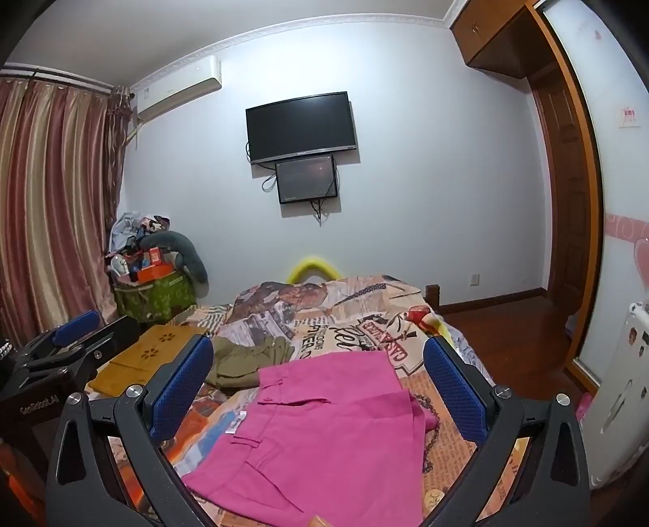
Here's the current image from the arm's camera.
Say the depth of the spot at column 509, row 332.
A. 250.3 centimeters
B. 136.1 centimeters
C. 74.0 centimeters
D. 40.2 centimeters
B.
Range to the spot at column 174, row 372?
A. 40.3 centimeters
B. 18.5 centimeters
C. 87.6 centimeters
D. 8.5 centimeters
D.
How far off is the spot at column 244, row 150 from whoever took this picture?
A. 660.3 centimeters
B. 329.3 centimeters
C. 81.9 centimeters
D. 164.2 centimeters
D.
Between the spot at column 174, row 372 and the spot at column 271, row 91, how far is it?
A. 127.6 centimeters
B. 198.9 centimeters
B.
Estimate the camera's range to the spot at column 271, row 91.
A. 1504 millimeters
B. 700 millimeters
A.
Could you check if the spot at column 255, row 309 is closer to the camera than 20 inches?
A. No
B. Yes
A.
